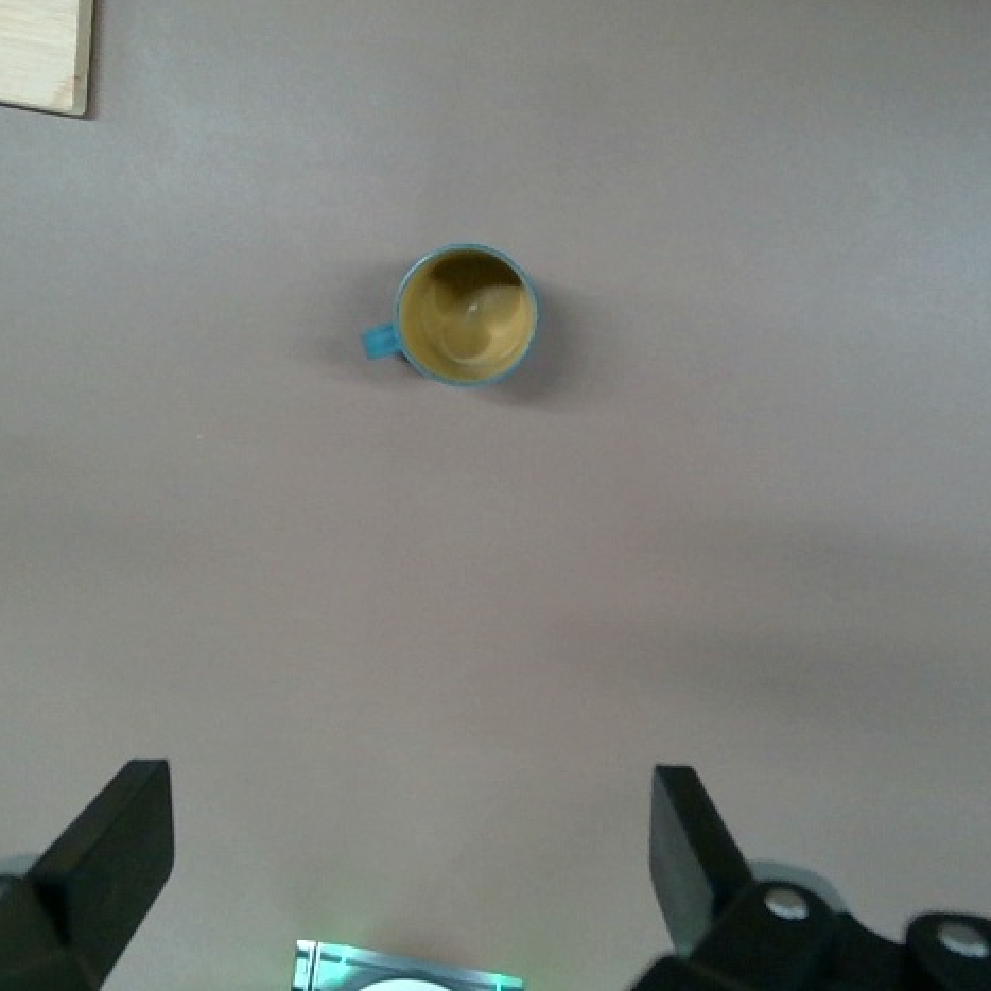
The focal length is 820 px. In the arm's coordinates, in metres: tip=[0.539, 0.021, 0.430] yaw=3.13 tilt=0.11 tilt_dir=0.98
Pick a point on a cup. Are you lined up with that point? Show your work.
Cup: at (465, 306)
Where the gripper would land: (489, 444)
Error right in the image ~ -0.016 m
Error up in the image ~ 0.096 m
Image right, in the arm's axes = (cos(yaw), sin(yaw)) = (cos(3.13), sin(3.13)) = (-1.000, 0.012)
Image up, in the arm's axes = (-sin(yaw), cos(yaw)) = (-0.012, -1.000)
Move = error right * image right + error up * image up = -0.016 * (-1.000, 0.012) + 0.096 * (-0.012, -1.000) = (0.015, -0.096) m
New position = tip + move = (0.539, 0.021) + (0.015, -0.096) = (0.554, -0.075) m
Length of the move = sqrt(0.015**2 + (-0.096)**2) = 0.097 m
Lined up (within 0.02 m)? 0.097 >= 0.02, so no
